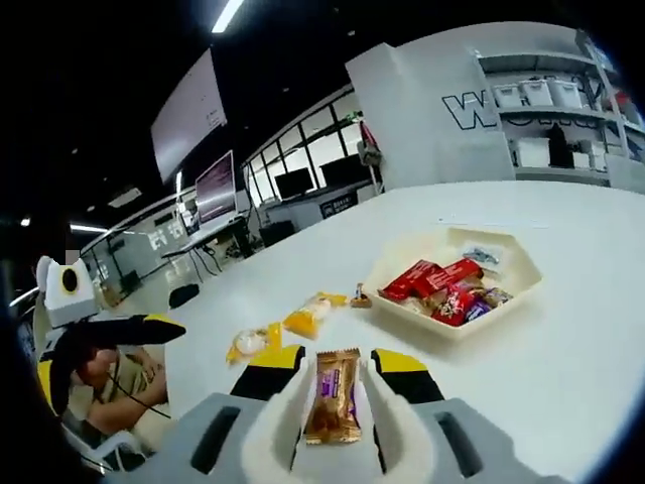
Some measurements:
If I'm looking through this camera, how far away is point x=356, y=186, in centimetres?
254.4 centimetres.
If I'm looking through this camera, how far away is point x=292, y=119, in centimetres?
389.3 centimetres.
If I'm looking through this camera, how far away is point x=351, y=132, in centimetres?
337.1 centimetres.
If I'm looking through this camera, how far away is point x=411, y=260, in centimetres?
30.0 centimetres.
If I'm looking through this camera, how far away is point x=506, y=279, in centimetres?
18.4 centimetres.
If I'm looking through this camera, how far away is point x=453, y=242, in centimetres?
29.7 centimetres.
